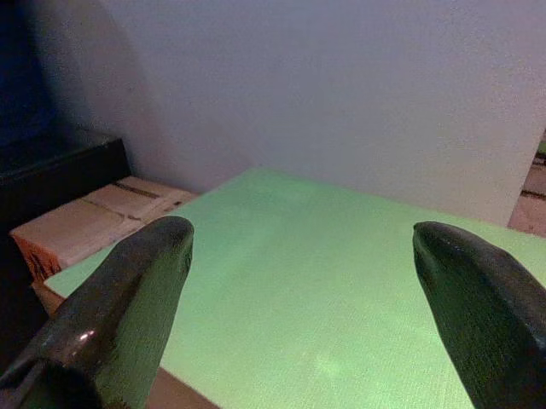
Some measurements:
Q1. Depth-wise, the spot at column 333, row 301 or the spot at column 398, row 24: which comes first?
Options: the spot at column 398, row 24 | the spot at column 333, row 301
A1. the spot at column 333, row 301

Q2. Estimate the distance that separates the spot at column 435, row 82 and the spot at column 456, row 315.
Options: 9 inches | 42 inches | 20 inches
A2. 20 inches

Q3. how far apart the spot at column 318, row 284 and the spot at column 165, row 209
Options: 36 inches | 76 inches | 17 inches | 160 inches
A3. 17 inches

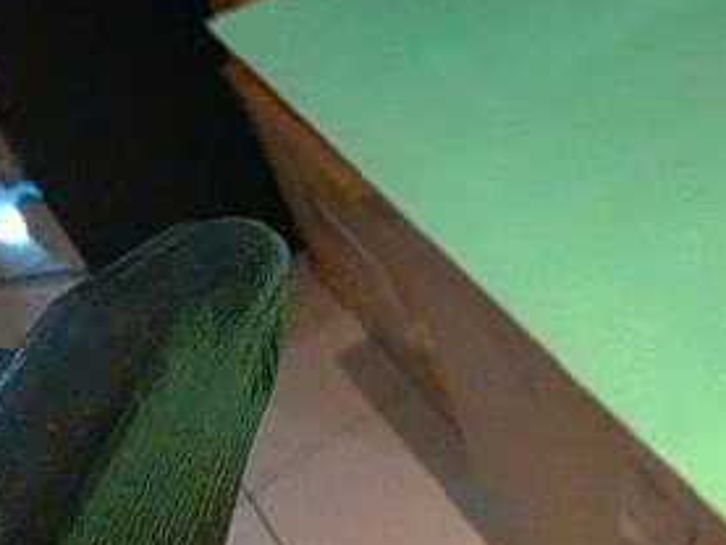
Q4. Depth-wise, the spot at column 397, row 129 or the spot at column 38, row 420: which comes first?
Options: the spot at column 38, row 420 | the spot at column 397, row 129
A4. the spot at column 38, row 420

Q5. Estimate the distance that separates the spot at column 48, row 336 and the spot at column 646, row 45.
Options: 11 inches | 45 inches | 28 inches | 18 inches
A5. 18 inches

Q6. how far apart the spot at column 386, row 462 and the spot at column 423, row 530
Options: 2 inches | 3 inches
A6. 3 inches

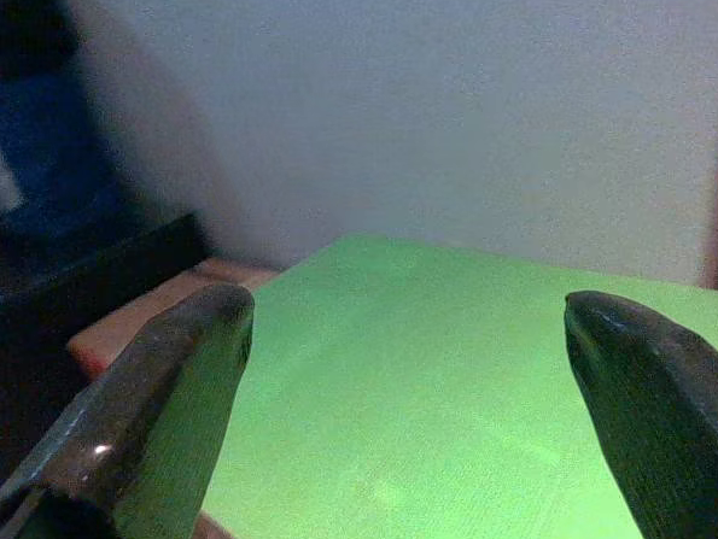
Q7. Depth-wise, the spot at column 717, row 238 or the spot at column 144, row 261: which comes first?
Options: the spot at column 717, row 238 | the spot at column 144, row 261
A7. the spot at column 717, row 238

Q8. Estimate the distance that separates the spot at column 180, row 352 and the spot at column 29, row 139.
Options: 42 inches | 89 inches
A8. 42 inches

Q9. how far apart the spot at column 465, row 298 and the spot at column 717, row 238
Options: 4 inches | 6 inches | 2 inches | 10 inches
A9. 10 inches

